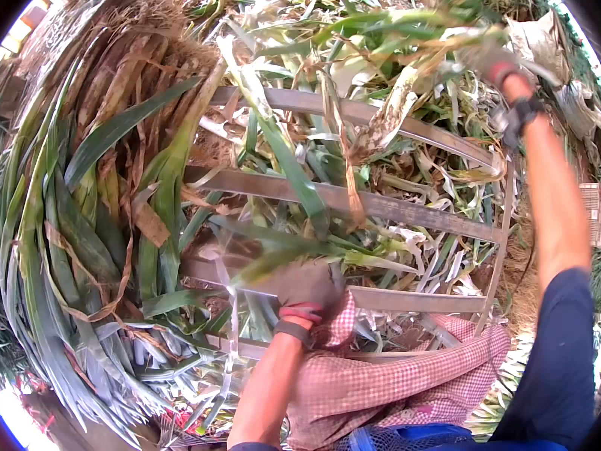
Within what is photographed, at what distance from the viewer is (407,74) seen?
343mm

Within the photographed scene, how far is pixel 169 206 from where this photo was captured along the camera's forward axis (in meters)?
0.29

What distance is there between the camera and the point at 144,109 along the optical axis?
24.2 centimetres

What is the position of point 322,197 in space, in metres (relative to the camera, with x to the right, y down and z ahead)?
(0.037, -0.048, 0.388)

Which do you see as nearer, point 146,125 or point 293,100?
point 146,125

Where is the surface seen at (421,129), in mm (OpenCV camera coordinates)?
(237, -190, 381)

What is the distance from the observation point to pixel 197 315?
32.9cm

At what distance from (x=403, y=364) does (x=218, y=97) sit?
59.2 centimetres

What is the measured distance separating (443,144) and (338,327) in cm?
41.4

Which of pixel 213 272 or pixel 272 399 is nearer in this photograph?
pixel 272 399

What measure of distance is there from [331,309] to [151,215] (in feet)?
1.06

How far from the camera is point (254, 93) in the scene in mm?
357

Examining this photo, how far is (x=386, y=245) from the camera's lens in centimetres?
60.0

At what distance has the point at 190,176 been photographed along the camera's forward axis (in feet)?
1.21

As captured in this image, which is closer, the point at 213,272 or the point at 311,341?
the point at 311,341

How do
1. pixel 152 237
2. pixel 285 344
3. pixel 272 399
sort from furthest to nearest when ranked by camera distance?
pixel 285 344, pixel 152 237, pixel 272 399

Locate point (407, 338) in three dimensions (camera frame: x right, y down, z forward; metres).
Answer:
(0.397, 0.421, 0.714)

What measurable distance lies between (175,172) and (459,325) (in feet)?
2.62

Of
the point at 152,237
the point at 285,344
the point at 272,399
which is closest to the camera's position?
the point at 272,399

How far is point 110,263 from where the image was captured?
0.23 m

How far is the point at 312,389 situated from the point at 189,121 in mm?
461

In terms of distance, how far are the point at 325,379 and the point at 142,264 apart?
0.31m

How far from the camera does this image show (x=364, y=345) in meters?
0.70
